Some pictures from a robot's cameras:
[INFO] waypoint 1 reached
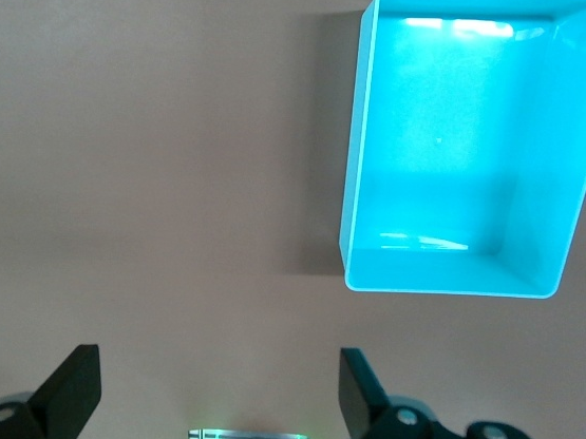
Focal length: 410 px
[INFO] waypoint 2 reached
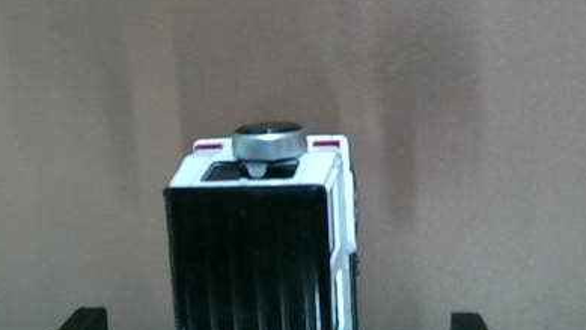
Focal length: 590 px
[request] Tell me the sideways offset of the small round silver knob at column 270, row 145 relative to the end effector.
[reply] 0.2cm to the left
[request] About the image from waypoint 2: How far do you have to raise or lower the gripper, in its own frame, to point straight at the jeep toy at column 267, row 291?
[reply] 2.1cm up
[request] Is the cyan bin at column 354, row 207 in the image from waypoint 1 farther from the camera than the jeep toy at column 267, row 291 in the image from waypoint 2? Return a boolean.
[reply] true
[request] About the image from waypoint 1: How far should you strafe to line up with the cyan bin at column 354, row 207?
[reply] 12.4cm to the right
